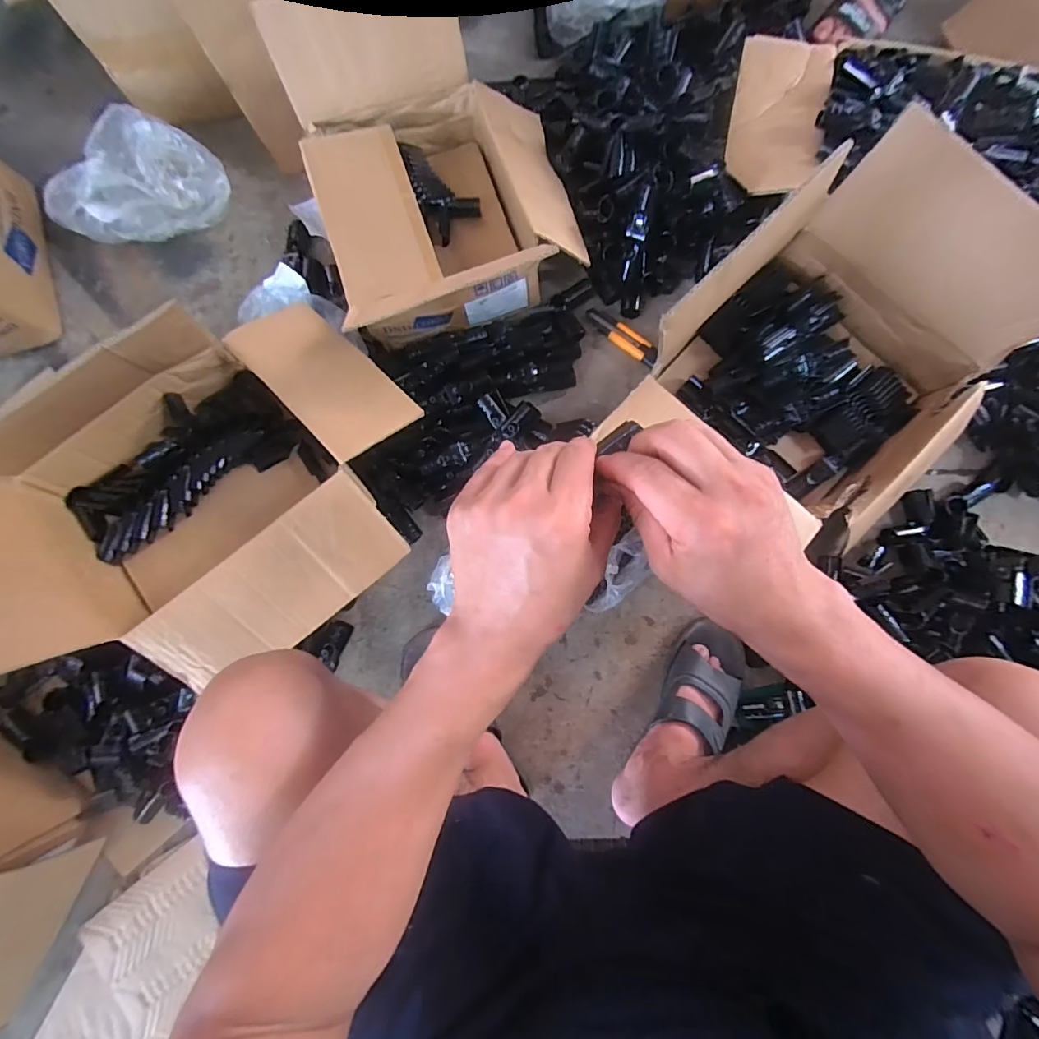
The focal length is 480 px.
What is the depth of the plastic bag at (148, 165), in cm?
78.8
